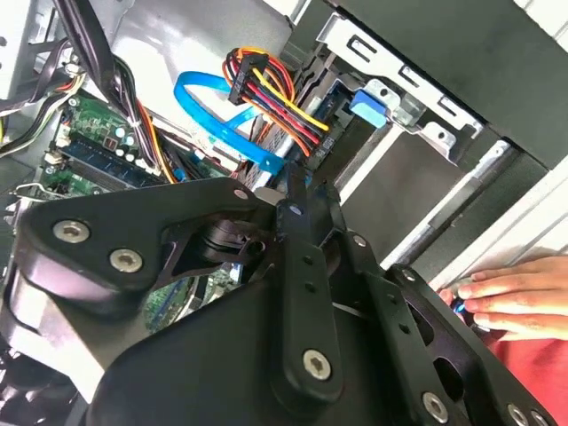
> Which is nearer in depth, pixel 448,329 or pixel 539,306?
pixel 448,329
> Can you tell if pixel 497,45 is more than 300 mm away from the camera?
No.
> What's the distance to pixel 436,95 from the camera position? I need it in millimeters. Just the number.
145
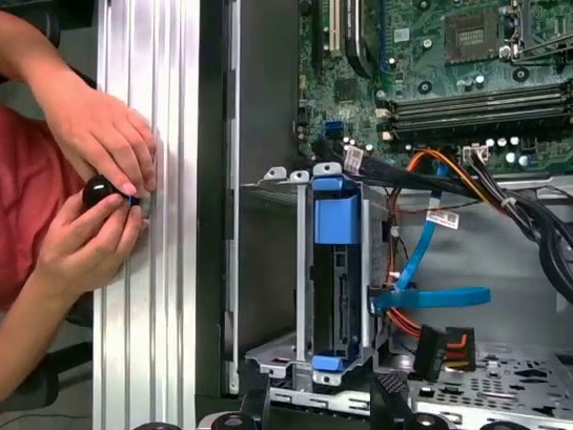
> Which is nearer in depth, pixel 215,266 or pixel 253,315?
pixel 215,266
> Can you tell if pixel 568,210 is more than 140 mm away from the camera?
Yes.
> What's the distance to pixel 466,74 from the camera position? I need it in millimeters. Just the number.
356
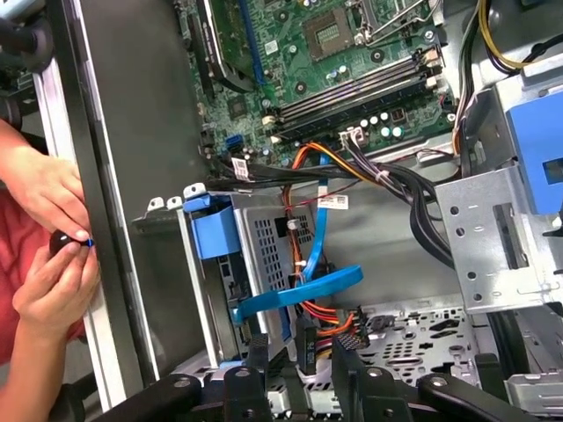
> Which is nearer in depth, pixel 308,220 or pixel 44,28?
pixel 308,220
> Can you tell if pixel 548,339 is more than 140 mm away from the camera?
Yes.
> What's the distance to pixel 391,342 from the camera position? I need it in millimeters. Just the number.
258
